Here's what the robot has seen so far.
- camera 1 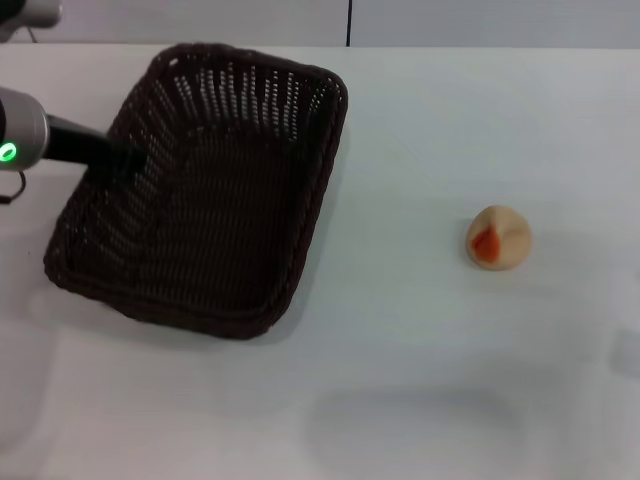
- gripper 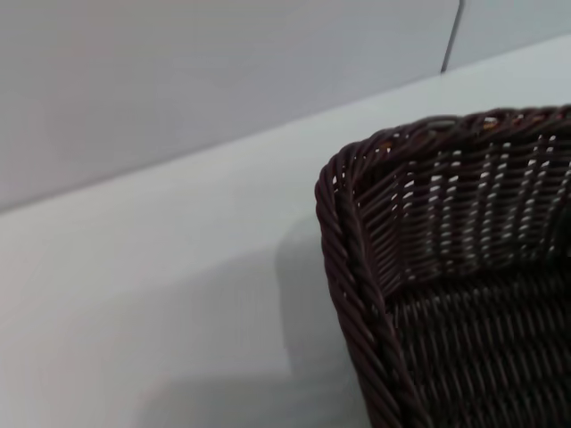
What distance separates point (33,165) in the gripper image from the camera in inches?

17.3

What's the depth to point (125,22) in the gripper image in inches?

14.7

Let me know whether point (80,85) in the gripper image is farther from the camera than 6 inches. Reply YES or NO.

YES

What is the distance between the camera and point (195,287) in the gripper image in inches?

16.5

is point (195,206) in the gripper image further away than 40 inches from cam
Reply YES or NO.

NO

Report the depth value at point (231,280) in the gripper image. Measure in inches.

16.6

